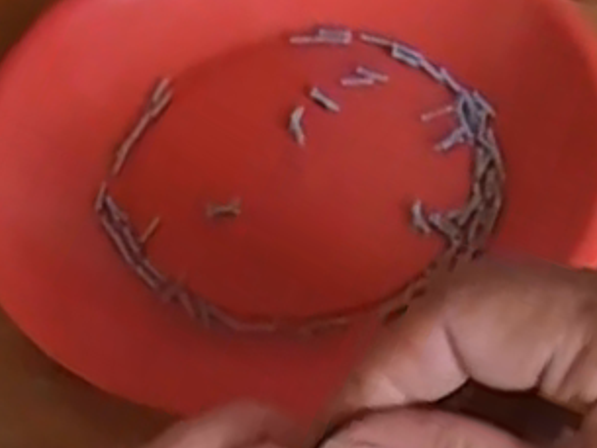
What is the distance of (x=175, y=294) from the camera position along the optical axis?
1.164ft

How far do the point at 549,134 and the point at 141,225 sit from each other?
0.13 m

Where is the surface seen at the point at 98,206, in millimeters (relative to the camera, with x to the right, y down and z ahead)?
(-63, -6, 376)

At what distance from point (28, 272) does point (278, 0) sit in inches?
5.26

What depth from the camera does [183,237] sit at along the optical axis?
367 millimetres

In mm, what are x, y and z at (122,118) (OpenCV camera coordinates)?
(-59, -35, 397)

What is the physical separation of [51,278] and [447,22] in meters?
0.16

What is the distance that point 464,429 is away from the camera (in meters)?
0.23

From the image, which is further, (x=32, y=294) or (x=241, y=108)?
(x=241, y=108)

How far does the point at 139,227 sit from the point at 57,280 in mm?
34

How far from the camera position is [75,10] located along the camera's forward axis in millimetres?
403

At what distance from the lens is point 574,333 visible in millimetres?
212

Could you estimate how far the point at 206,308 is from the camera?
35.2 centimetres

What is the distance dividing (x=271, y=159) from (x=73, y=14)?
0.09 meters

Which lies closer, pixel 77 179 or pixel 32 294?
pixel 32 294

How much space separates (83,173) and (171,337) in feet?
0.22

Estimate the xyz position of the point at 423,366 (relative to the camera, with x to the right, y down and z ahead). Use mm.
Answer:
(24, 28, 230)

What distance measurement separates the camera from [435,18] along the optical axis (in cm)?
39.9

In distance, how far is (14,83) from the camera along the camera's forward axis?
38.5cm

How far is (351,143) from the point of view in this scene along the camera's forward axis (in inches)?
15.04
